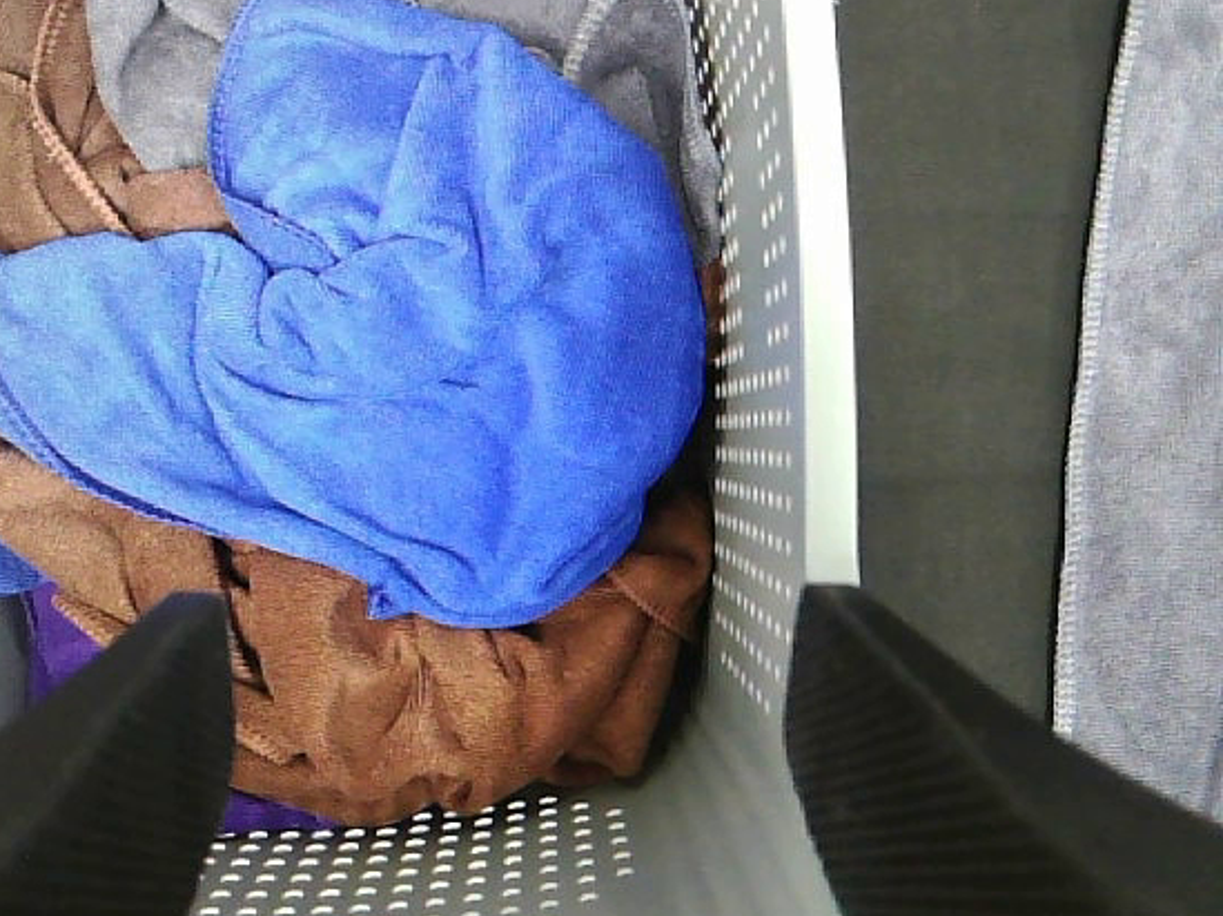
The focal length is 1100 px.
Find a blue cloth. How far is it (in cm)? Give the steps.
Position in the image: (428, 388)
Endpoints: (227, 536), (452, 19)
Size in pixels = sqrt((452 - 227)^2 + (536 - 19)^2) = 564 px
Real size: about 17.0 cm
Distance from the camera = focal length * real size / size in pixels = 1100 * 17.0 / 564 = 33.2 cm
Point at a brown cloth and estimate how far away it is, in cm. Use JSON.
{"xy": [373, 723], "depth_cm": 32.6}
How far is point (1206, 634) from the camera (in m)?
0.385
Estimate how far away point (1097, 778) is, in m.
0.080
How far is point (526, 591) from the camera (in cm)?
33.3
